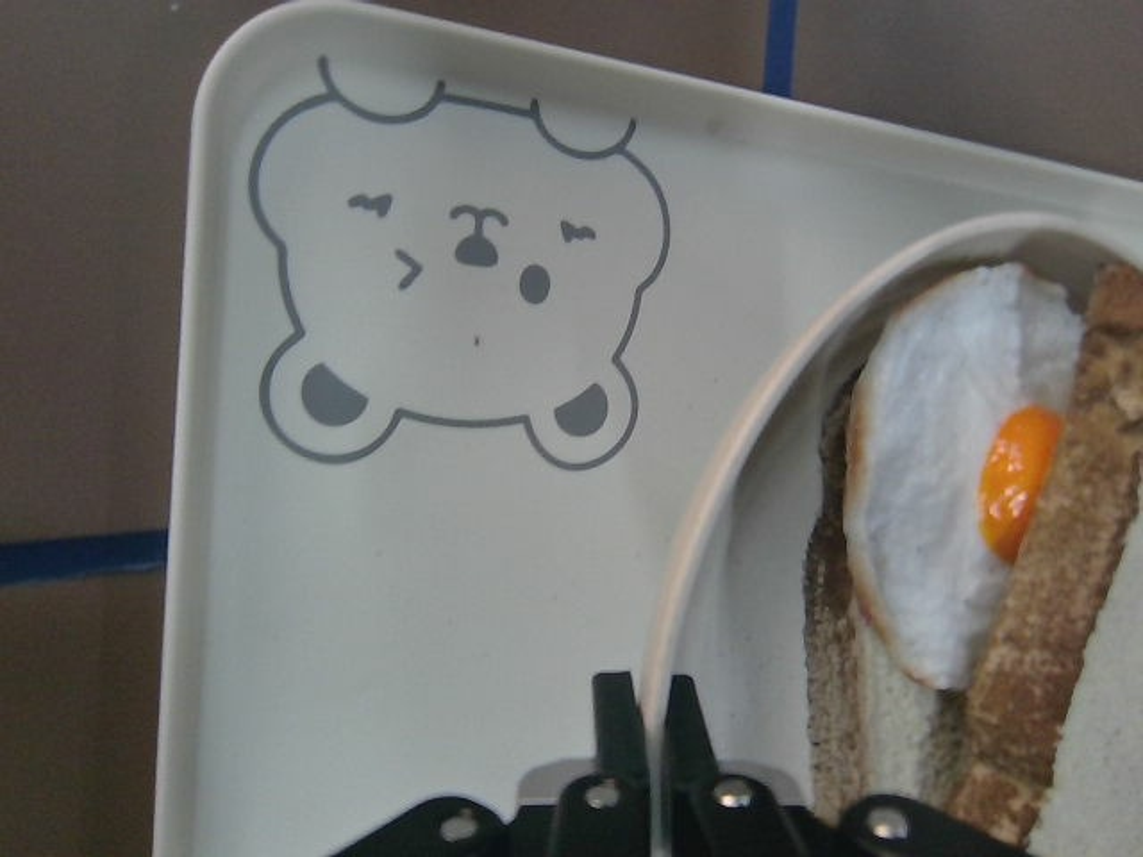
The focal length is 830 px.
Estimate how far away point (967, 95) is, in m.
0.281
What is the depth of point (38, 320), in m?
0.193
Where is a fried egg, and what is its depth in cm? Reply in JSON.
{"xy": [961, 391], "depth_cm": 16.9}
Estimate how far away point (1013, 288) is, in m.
0.169
